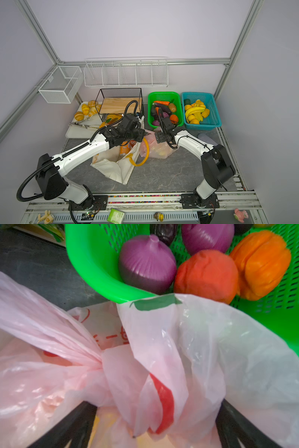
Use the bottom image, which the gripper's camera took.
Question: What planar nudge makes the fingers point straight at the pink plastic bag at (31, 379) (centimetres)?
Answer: 9 left / 2 up

